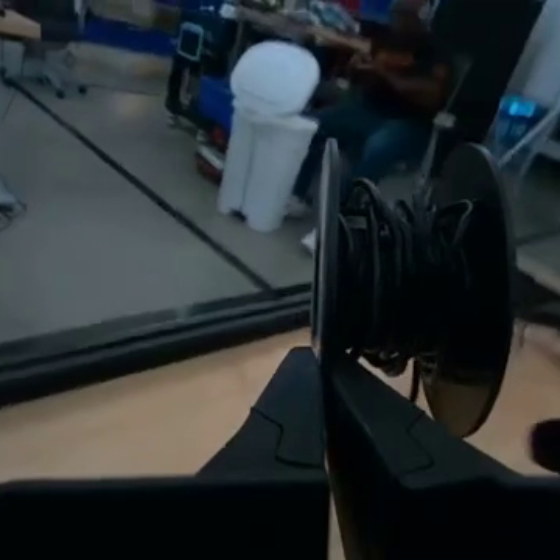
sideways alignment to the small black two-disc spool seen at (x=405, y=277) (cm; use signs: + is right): 2
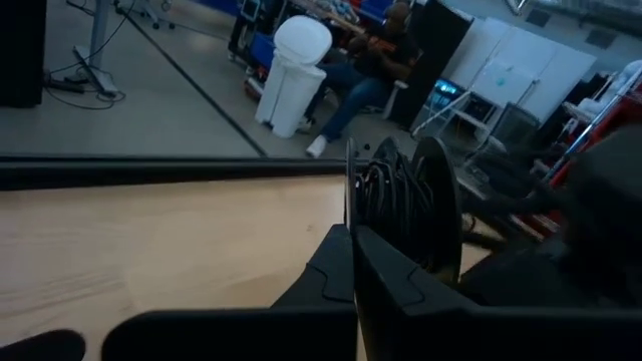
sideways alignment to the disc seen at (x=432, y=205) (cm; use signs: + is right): 3
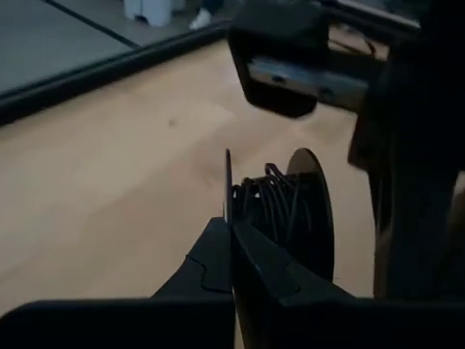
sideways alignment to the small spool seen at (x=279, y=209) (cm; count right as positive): 2
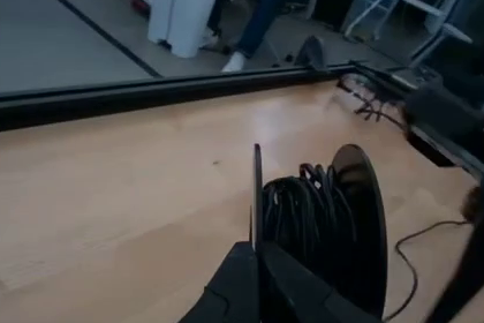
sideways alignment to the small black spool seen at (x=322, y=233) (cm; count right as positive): 2
